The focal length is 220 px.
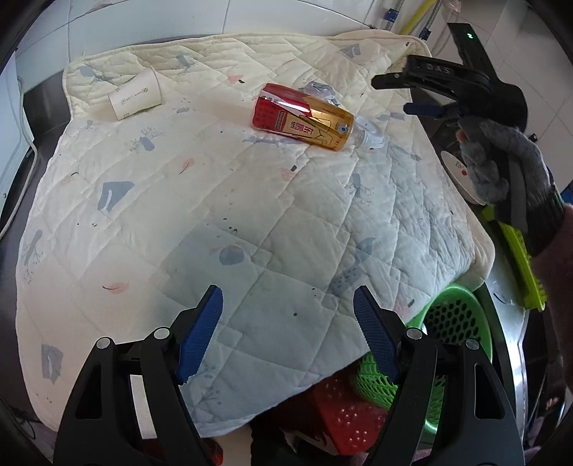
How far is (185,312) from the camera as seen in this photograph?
0.09 metres

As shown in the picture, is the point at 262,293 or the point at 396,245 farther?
the point at 396,245

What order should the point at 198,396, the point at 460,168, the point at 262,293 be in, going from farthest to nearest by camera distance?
the point at 460,168
the point at 262,293
the point at 198,396

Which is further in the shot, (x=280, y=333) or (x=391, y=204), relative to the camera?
(x=391, y=204)

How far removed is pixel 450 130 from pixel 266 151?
0.67 meters

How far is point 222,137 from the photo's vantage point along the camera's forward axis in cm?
27.4

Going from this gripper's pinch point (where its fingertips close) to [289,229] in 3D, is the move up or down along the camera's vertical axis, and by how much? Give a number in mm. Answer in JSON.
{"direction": "up", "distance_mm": 36}

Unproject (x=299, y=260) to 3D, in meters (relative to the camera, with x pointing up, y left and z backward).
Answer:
(-0.027, -0.011, -0.209)

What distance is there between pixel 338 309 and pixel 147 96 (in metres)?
0.39

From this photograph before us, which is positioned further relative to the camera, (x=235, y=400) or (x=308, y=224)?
(x=308, y=224)

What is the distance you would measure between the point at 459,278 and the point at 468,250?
0.190 ft

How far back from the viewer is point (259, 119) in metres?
0.28

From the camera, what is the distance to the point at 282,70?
364 mm

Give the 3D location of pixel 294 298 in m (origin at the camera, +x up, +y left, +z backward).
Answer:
(-0.059, -0.005, -0.188)

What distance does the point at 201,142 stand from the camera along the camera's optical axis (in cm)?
25.9

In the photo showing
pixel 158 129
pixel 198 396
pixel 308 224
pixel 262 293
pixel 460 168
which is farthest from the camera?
pixel 460 168

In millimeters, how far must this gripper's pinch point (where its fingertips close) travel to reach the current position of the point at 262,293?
60

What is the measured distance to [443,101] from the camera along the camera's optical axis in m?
0.49

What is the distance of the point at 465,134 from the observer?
17.0 centimetres

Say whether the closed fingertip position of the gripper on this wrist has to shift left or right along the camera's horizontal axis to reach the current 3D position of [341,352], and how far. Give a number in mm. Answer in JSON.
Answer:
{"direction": "right", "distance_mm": 48}

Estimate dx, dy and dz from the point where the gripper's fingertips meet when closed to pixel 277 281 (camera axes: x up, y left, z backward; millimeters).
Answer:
(-9, 10, -62)

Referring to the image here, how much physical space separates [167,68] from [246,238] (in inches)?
14.13

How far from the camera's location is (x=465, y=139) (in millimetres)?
171

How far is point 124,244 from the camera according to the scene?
166 mm

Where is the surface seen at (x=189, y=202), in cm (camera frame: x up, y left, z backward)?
(3.0, 10.1, -20.9)

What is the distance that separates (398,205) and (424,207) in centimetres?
6.8

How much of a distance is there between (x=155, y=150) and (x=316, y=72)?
34.9 centimetres
